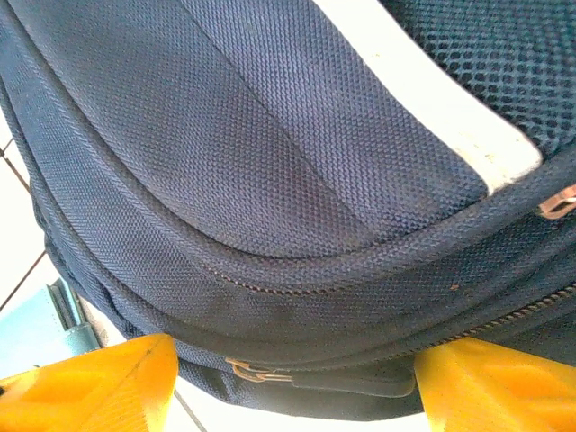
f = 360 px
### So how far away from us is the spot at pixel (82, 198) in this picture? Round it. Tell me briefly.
The depth is 9 cm.

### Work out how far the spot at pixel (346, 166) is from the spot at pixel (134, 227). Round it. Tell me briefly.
It comes to 5 cm.

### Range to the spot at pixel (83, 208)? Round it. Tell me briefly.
Close to 9 cm.

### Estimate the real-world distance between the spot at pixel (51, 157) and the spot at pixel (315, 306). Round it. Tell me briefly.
I get 8 cm.

